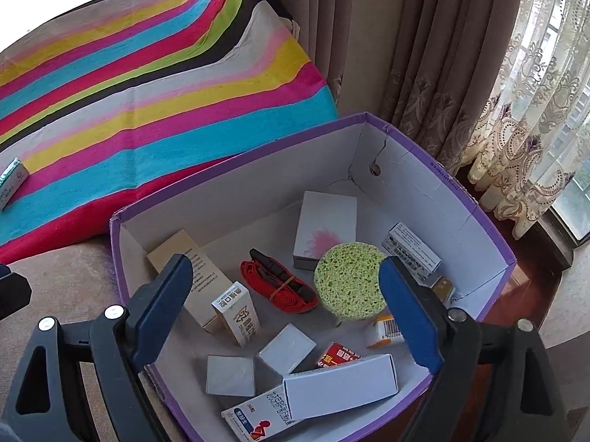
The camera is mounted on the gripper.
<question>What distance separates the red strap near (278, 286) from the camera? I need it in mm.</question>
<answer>roughly 227 millimetres</answer>
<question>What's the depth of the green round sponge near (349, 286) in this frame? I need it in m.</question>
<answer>roughly 0.23 metres</answer>
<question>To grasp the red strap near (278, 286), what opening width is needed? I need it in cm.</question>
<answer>roughly 3 centimetres</answer>
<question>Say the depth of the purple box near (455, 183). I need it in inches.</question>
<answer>roughly 9 inches</answer>
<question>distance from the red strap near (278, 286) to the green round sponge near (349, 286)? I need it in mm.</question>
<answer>roughly 64 millimetres</answer>
